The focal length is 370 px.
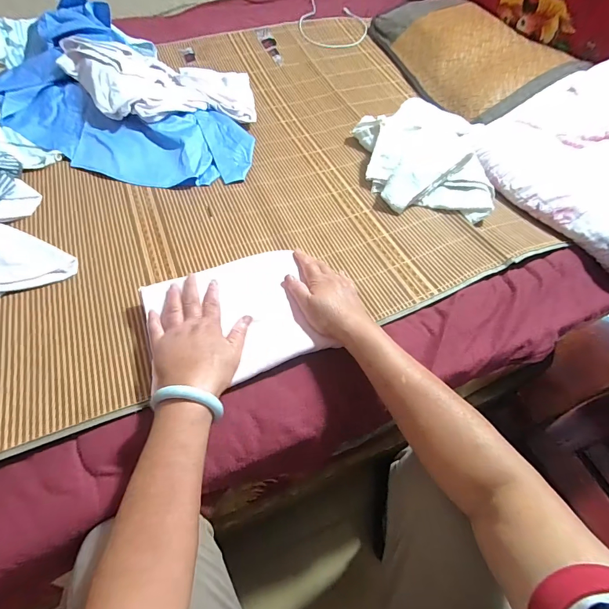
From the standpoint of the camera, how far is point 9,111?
0.74 metres

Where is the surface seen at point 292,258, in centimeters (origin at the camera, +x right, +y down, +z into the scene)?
(-1.8, -6.9, 55.4)

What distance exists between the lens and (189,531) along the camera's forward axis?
1.102ft

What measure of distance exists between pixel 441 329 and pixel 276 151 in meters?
0.51

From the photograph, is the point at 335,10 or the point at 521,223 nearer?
the point at 521,223

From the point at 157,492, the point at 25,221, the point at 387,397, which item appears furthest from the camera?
the point at 25,221

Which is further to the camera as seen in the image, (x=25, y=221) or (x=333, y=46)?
(x=333, y=46)

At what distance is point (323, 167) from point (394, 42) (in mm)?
582

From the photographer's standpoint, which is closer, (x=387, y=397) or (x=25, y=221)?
(x=387, y=397)

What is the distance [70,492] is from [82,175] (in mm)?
556

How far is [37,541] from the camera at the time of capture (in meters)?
0.36

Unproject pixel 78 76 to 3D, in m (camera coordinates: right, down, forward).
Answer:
(-0.468, -0.473, 0.763)

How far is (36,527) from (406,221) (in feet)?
2.15

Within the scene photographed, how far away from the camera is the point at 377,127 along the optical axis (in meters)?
0.76

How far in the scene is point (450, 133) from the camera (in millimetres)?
755

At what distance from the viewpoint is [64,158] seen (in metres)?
0.71

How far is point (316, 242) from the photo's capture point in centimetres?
63.8

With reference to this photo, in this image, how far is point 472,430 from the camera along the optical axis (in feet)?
1.15

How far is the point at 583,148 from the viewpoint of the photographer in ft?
2.29

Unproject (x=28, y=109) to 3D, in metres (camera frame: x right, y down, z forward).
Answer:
(-0.567, -0.400, 0.757)

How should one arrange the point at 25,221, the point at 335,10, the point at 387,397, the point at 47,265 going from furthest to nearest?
the point at 335,10 > the point at 25,221 > the point at 47,265 > the point at 387,397

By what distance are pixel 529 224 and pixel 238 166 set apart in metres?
0.55

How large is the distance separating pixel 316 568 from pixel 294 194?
0.74 m
